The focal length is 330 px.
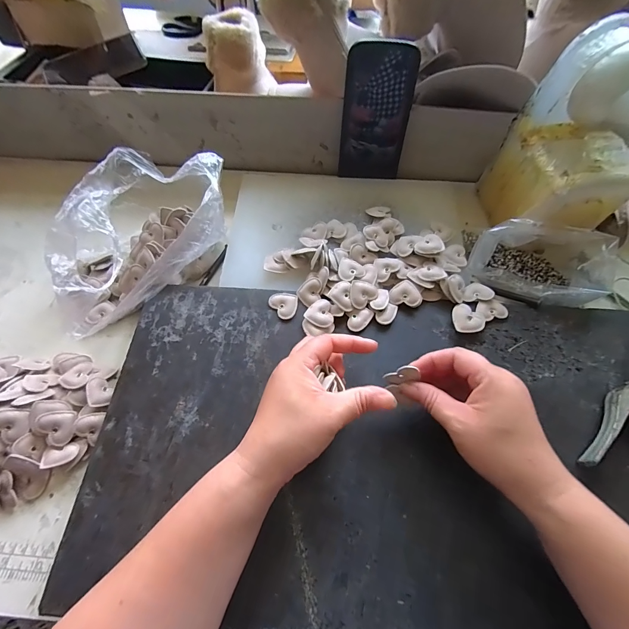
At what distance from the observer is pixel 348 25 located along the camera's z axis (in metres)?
0.413

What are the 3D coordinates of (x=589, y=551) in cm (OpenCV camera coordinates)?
(17.5, 15.1, 21.3)

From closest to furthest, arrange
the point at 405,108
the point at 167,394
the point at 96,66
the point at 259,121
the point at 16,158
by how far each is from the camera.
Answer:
1. the point at 167,394
2. the point at 405,108
3. the point at 259,121
4. the point at 16,158
5. the point at 96,66

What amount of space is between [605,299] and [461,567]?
0.356 m

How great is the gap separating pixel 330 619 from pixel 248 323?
10.39 inches

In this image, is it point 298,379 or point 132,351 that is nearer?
point 298,379

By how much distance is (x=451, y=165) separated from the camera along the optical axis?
46.5 cm

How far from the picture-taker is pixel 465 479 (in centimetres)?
30.0

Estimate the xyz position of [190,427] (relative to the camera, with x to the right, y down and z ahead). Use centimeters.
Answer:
(-11.8, 10.8, 31.7)

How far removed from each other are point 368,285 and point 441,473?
0.197 m

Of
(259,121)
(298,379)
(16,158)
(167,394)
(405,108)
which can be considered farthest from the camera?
(16,158)

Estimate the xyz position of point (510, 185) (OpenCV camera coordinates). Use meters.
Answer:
(0.238, -0.156, 0.405)

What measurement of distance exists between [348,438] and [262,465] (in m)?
0.109

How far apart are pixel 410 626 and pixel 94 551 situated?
255 mm

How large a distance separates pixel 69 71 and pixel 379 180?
57.2cm

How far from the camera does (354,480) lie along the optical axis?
29.7 centimetres

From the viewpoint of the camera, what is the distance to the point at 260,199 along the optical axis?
0.452m

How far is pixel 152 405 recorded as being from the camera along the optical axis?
0.327 meters

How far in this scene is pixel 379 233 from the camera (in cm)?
40.7

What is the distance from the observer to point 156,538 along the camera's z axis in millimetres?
227

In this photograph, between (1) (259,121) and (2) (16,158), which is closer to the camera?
(1) (259,121)

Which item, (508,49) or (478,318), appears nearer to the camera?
(478,318)

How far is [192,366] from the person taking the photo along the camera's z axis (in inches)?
13.57
